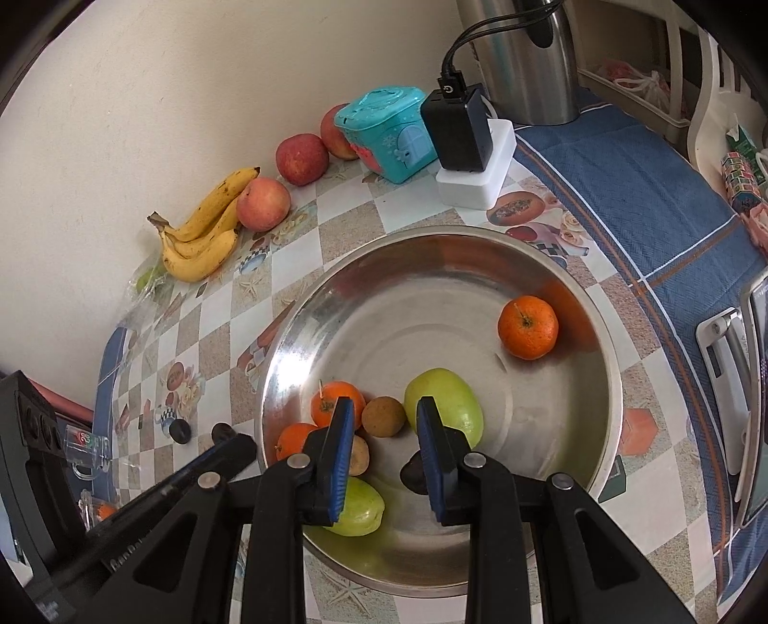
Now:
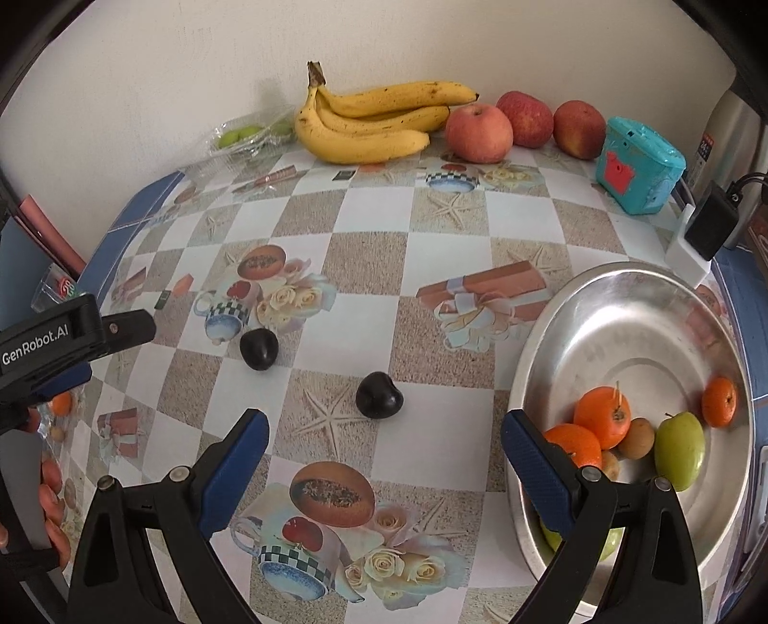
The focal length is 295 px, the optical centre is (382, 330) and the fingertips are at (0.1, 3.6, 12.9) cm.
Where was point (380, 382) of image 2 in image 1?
[219, 428]
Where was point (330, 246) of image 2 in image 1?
[199, 350]
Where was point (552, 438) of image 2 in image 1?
[279, 443]
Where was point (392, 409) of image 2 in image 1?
[227, 442]
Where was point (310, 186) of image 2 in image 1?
[187, 308]
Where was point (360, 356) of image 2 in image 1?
[219, 416]
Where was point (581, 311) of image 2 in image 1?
[323, 321]
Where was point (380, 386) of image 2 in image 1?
[218, 431]
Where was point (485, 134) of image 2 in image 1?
[255, 210]
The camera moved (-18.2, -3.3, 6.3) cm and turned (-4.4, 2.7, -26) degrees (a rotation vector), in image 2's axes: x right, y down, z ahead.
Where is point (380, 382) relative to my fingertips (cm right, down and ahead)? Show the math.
In image 1: (219, 428)
Lens distortion: too large to triangulate
Depth ≈ 16.0 cm
Right of the camera = (x - centre x) × depth / focal length = (380 - 382) × 16.0 / 295 = -0.1 cm
Down from the camera = (y - centre y) × depth / focal length = (382 - 330) × 16.0 / 295 = 2.8 cm
Offset = (right, down, depth) - fingertips = (-0.1, 2.8, 16.0) - (0.1, 3.6, 12.9) = (-0.2, -0.8, 3.1) cm
Between the fingers? no
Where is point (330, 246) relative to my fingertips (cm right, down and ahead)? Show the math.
In image 1: (199, 350)
Lens distortion: too large to triangulate
Depth ≈ 24.0 cm
Right of the camera ≈ -4.4 cm
Down from the camera ≈ -7.1 cm
Offset = (right, down, depth) - fingertips = (-4.4, -7.1, 24.0) - (0.1, 3.6, 12.9) = (-4.5, -10.7, 11.1) cm
Between the fingers? no
